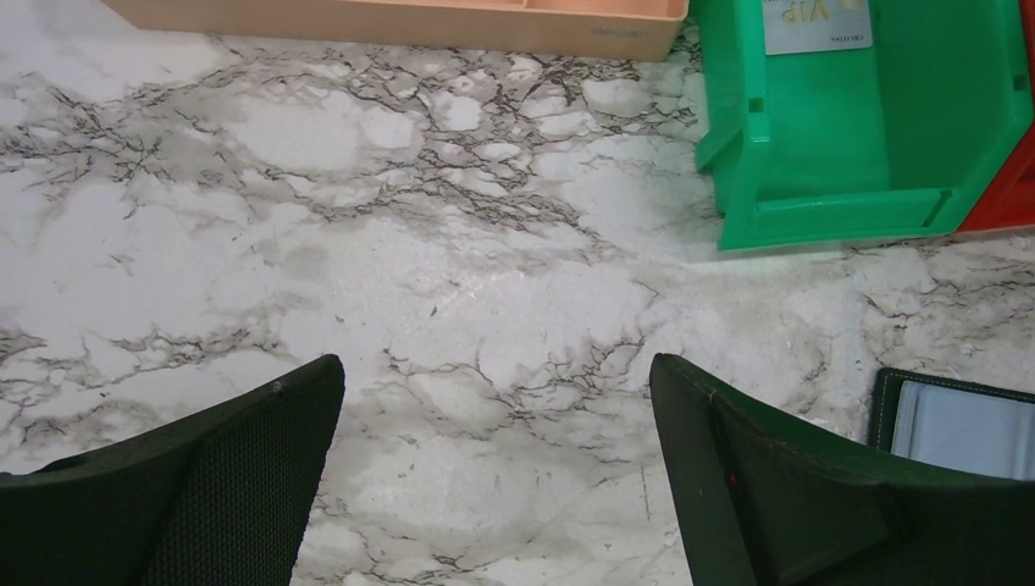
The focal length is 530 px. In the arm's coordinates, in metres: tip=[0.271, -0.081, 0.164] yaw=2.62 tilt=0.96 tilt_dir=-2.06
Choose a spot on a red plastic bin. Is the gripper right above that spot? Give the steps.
Red plastic bin: at (1003, 210)
Going straight down, the gripper lands at: (517, 354)
Gap right in the image ≈ 0.242 m
Gap up in the image ≈ 0.071 m
Image right, in the arm's axes = (cos(yaw), sin(yaw)) = (cos(2.62), sin(2.62)) = (-0.867, 0.498)
Image up, in the arm's axes = (-sin(yaw), cos(yaw)) = (-0.498, -0.867)
Move = gap right × image right + gap up × image up = 0.242 × (-0.867, 0.498) + 0.071 × (-0.498, -0.867) = (-0.245, 0.059) m
Target = tip + move = (0.271, -0.081) + (-0.245, 0.059) = (0.026, -0.022) m
Length of the move = √((-0.245)² + 0.059²) = 0.252 m
Lined up (within 0.02 m)? 0.252 ≥ 0.02, so no
